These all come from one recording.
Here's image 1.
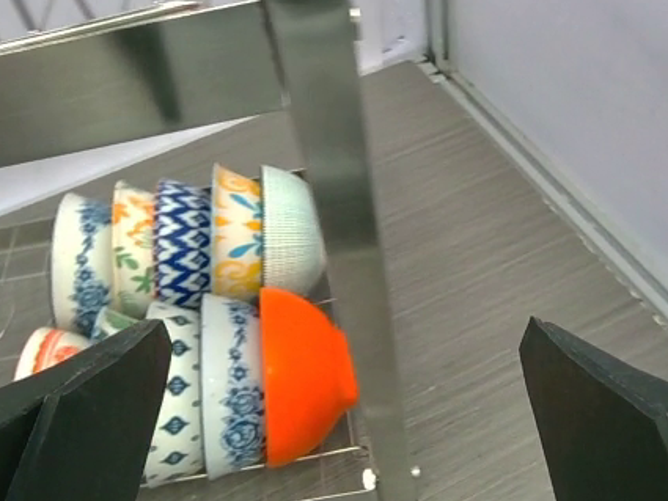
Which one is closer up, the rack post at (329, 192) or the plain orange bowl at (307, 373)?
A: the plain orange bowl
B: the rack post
B: the rack post

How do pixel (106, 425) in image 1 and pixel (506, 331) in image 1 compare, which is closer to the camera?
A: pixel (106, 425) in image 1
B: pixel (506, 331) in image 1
A: pixel (106, 425) in image 1

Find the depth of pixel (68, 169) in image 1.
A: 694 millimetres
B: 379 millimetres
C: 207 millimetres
A: 694 millimetres

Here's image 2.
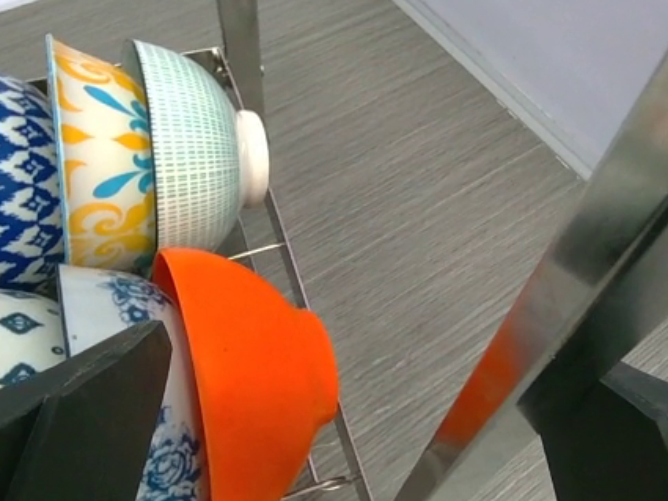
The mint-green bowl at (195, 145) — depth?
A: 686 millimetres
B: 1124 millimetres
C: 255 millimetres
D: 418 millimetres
C: 255 millimetres

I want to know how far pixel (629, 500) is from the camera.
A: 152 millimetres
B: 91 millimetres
B: 91 millimetres

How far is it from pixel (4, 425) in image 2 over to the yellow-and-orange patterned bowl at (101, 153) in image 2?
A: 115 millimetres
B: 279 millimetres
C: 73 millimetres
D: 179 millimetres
D: 179 millimetres

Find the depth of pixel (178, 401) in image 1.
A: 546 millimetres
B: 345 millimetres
B: 345 millimetres

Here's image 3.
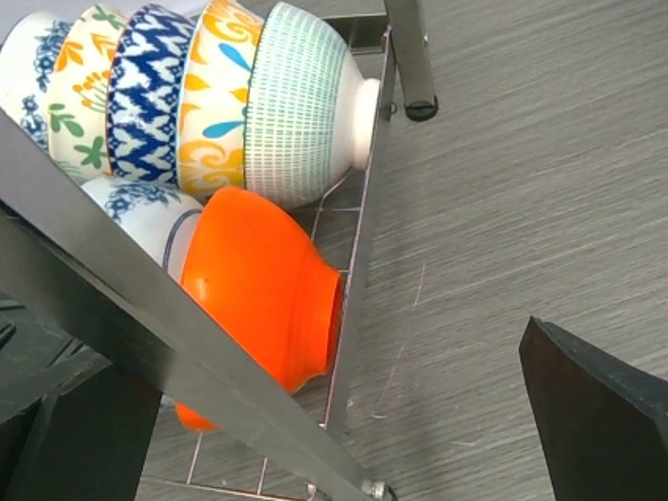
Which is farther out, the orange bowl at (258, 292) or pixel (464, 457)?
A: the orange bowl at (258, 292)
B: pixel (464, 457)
B: pixel (464, 457)

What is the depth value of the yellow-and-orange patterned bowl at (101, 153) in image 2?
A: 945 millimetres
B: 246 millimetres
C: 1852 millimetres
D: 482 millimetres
B: 246 millimetres

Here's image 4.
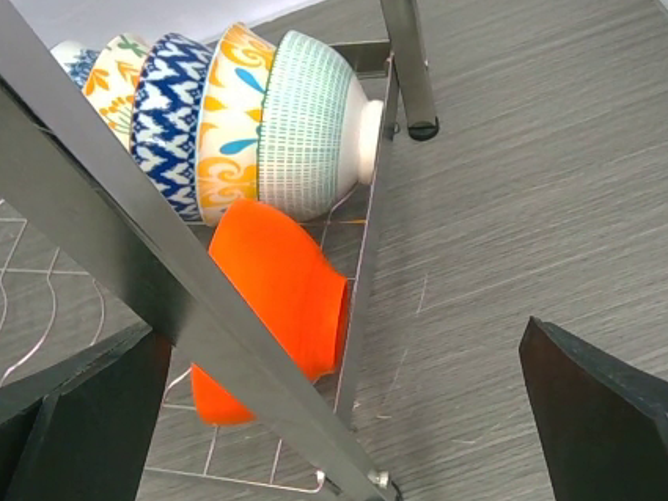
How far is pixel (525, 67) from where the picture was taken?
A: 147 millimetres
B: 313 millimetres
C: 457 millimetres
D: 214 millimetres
C: 457 millimetres

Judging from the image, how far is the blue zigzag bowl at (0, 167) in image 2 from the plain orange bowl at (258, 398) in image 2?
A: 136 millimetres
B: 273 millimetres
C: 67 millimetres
A: 136 millimetres

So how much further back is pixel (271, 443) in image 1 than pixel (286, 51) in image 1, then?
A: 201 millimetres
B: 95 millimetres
A: 201 millimetres

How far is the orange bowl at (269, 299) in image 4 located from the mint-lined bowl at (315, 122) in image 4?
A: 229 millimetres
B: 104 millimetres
B: 104 millimetres

